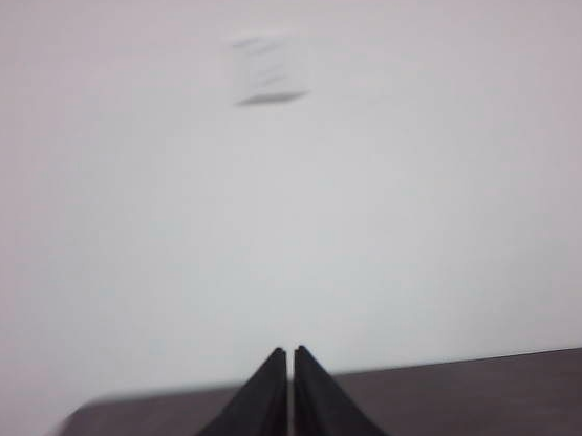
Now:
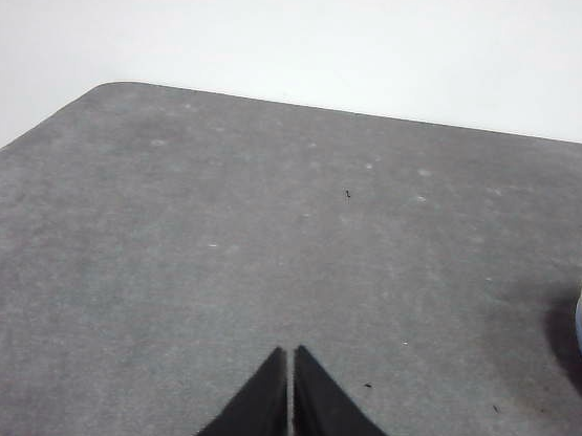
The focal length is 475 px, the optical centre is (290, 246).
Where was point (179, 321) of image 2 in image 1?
out of view
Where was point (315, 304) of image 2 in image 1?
out of view
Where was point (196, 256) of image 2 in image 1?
out of view
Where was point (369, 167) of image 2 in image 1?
out of view
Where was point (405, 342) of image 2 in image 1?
out of view
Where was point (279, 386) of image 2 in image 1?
on the gripper
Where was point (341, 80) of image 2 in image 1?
hidden
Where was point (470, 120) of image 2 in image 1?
[391, 364]
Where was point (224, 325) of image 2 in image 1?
out of view
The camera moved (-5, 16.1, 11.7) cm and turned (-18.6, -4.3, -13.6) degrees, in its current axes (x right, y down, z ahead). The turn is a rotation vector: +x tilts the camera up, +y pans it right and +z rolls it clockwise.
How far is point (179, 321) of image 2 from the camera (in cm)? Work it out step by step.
In image 1: out of view, so can't triangulate
Estimated depth ~ 29.8 cm
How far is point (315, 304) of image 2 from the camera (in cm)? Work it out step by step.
In image 1: out of view, so can't triangulate
Estimated depth ~ 32.7 cm
